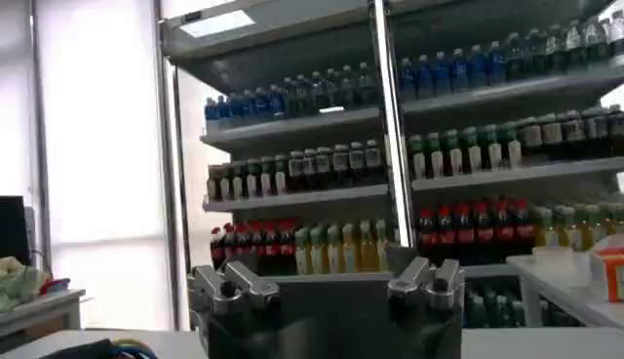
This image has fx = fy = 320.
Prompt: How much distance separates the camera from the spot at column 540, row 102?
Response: 4.7 ft.

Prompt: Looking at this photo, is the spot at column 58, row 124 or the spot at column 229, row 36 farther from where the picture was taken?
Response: The spot at column 58, row 124.

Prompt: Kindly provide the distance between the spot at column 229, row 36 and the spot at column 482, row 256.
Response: 4.7 ft.

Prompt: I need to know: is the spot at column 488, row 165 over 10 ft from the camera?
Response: No.

